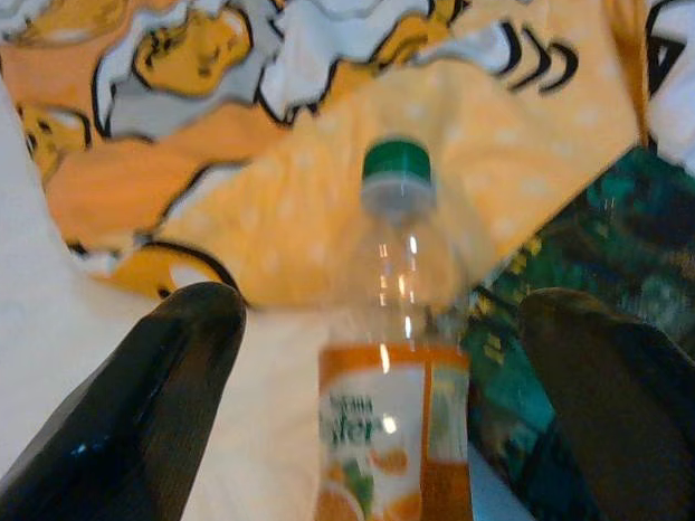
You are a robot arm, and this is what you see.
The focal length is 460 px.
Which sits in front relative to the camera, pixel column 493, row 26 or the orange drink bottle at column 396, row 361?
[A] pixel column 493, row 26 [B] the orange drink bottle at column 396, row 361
B
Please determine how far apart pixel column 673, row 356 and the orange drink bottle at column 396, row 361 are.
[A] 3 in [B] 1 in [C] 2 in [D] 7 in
A
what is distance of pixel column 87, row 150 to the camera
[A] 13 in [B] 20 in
A
